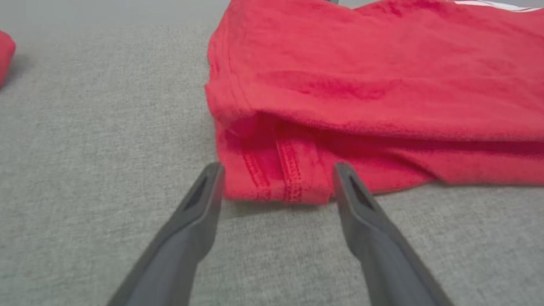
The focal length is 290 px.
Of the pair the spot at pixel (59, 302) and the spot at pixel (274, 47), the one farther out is the spot at pixel (274, 47).
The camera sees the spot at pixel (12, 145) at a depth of 16 centimetres.
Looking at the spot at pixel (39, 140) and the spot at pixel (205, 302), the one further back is the spot at pixel (39, 140).
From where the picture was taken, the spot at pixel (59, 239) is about 12 centimetres away.
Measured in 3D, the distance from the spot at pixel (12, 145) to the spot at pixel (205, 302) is 14 centimetres.
